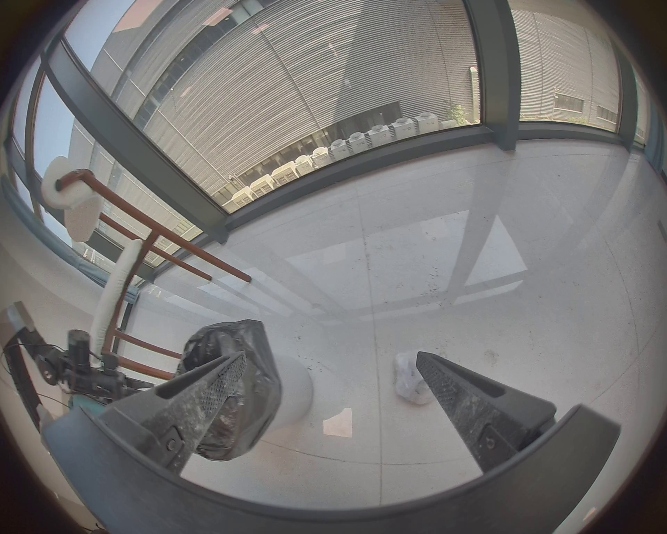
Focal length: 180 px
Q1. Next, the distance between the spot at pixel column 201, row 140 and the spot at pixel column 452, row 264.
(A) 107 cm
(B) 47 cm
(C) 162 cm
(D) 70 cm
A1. (A)

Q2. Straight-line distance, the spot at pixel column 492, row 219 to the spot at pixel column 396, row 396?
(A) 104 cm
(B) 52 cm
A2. (B)

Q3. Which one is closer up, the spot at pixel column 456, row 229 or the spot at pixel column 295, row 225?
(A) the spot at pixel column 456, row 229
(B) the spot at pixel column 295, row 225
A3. (A)

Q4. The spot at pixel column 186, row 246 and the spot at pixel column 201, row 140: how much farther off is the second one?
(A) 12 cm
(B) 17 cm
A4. (A)

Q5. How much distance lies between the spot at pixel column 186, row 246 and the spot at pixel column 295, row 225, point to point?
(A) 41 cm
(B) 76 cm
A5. (A)

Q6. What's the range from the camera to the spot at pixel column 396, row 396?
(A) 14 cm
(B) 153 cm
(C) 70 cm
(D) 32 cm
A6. (D)

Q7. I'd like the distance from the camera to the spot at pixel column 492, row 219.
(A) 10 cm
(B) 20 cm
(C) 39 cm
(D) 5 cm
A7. (C)

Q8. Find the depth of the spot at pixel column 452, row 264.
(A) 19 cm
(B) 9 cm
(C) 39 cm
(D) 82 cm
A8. (C)

